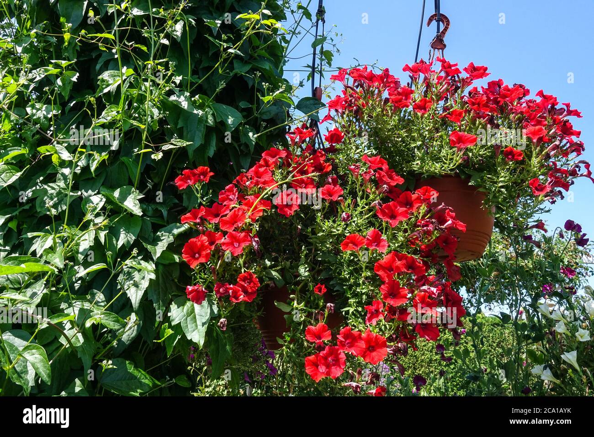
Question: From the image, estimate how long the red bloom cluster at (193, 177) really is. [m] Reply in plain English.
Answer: It's about 0.07m long.

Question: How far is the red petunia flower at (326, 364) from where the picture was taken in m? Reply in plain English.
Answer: Depth: 1.17m.

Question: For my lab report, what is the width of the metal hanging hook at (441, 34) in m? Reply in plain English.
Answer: 0.04m or so.

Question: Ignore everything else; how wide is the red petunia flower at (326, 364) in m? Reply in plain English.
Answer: It measures about 0.05m.

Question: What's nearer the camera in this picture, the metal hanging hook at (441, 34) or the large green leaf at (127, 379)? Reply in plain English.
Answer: The large green leaf, I think.

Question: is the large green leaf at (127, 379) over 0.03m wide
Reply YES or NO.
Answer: YES.

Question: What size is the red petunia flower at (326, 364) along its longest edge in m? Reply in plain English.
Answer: Estimated 0.07m.

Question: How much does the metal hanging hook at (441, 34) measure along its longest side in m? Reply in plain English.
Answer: Somewhere around 0.09m.

